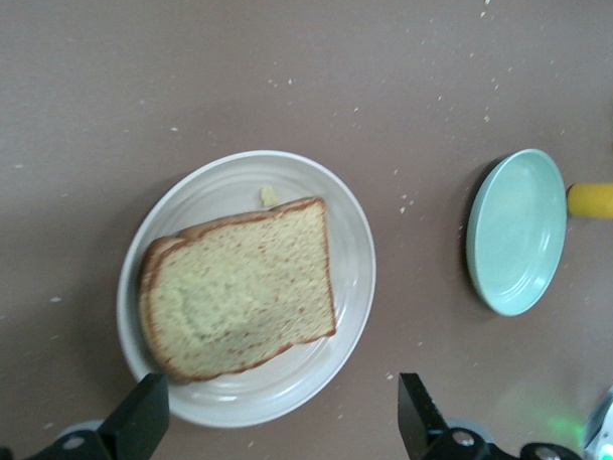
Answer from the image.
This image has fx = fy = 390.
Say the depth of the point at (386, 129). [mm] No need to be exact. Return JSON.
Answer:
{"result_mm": 357}
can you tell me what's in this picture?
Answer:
sliced bread sits on a round white plate on a brownish, crumb-specked surface, with a pale teal dish and part of a yellow object to the right and dark gripper parts along the bottom edge.
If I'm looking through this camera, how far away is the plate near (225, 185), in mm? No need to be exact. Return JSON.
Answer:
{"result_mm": 271}
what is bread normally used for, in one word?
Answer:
eating
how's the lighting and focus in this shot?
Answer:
the lighting is soft and a bit dim, and the picture is slightly soft but clear enough to make out the main objects.
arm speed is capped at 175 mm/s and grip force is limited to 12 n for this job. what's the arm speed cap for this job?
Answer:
the arm speed is capped at 175 mm/s.
